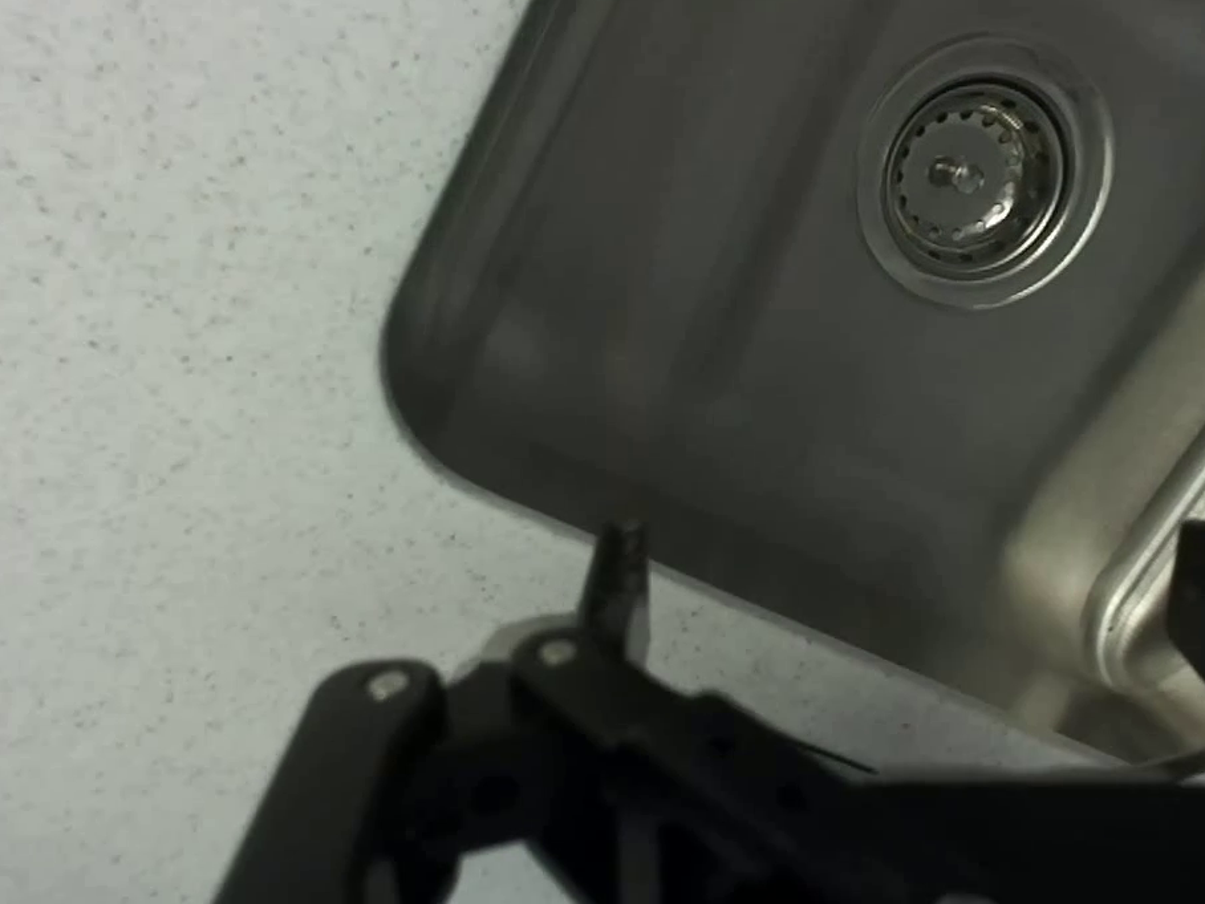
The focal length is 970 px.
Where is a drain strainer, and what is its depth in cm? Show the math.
Location: (986, 142)
Opposite edges: (953, 304), (1011, 42)
Span in pixels = √((1011 - 953)² + (304 - 42)²) = 268 px
Physical span ≈ 11.4 cm
Depth = focal length · physical span / span in pixels = 970 · 11.4 / 268 = 41.3 cm
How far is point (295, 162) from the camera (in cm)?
25.4
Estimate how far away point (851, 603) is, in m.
0.444
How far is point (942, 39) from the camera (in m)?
0.408
